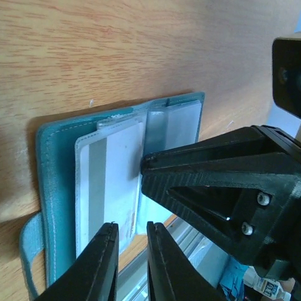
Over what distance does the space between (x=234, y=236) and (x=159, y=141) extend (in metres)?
0.072

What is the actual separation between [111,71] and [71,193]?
6.3 cm

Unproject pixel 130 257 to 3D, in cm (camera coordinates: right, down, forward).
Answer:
(-1.7, 9.0, 20.5)

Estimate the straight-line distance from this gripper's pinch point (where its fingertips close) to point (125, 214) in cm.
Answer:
5.9

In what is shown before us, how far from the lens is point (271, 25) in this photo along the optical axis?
1.236 ft

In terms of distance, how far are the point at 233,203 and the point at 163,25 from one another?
0.117 meters

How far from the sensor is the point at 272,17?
36.5cm

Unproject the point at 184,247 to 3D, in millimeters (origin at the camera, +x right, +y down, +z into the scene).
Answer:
(44, 130, 333)

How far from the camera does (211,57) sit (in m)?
0.221

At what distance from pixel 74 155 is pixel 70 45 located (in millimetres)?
46

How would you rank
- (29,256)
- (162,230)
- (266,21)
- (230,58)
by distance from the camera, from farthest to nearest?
(266,21) → (230,58) → (29,256) → (162,230)

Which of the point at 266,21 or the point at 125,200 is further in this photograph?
the point at 266,21

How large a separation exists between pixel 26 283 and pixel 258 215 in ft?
0.394

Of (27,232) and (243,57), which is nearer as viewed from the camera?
(27,232)

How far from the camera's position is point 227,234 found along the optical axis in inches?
5.69

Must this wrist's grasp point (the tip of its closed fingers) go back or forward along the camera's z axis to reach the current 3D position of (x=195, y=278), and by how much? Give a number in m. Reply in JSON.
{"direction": "back", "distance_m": 0.037}

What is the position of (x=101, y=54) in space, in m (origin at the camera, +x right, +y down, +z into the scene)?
(-0.023, -0.044, 0.111)

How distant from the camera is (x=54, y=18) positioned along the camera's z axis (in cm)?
8.6

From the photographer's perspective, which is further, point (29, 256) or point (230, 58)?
point (230, 58)

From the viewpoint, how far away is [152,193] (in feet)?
0.473

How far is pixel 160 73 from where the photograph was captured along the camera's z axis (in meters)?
0.159

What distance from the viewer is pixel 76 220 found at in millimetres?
113

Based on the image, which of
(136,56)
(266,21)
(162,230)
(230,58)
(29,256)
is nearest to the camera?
(162,230)

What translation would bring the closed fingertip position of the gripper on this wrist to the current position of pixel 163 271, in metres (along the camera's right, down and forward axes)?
(0.010, -0.003, -0.033)

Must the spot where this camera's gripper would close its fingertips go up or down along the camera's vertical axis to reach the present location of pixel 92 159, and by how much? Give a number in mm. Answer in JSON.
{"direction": "up", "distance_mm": 29}

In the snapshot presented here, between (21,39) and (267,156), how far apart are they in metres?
0.125

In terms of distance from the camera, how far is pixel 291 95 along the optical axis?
0.142m
